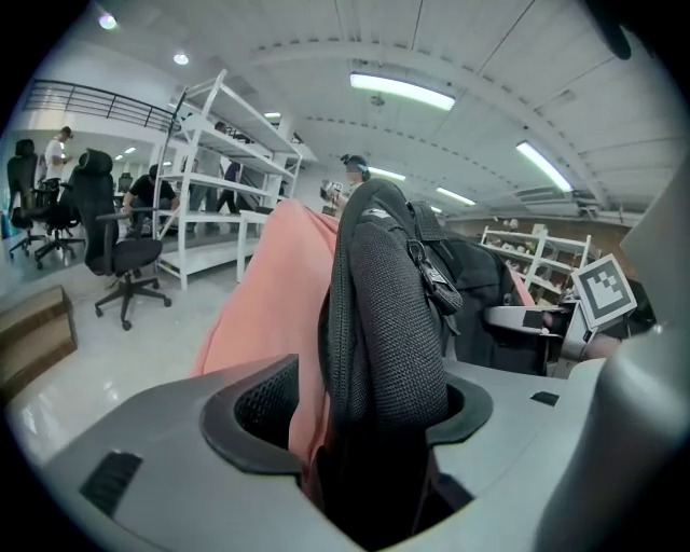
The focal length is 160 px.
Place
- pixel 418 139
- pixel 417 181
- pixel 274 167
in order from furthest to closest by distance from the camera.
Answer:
pixel 417 181, pixel 418 139, pixel 274 167

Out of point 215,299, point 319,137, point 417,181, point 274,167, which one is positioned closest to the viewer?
point 215,299

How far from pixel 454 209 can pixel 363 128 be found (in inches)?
162.94

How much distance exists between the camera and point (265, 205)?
9.181 feet

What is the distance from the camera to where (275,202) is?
2.818m

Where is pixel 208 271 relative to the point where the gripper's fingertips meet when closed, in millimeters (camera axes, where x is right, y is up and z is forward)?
(-1715, 120, 1525)

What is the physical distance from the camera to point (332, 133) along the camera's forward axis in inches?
122.80

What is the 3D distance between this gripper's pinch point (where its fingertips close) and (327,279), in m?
0.139

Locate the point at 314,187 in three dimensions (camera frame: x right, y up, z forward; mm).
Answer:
(-1166, 3063, 5097)

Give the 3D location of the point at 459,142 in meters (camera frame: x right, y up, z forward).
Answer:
(2.032, 2.449, 2.125)

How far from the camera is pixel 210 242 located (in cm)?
201.7

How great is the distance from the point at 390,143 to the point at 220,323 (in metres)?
4.375

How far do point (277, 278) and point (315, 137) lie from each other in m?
4.916

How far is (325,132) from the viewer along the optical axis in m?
3.110

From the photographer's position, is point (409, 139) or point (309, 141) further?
point (309, 141)

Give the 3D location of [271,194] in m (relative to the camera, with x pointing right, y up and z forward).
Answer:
(-1.159, 1.233, 2.164)

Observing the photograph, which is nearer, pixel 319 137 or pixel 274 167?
pixel 274 167

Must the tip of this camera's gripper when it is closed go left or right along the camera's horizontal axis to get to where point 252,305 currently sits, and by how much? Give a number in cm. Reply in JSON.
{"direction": "left", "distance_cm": 11.5}

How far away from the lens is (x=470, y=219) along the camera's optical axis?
4.736 metres

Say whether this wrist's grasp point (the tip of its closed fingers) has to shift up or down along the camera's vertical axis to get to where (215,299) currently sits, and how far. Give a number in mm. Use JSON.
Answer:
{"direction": "down", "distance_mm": 151}

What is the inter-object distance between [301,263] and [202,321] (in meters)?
1.302

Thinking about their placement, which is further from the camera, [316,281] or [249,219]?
[249,219]

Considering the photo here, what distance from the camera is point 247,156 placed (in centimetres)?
161.5

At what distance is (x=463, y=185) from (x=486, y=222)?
155.8 centimetres

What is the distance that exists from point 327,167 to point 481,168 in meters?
4.456

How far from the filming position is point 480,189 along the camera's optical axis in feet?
11.296

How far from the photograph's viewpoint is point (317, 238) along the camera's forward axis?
0.267m
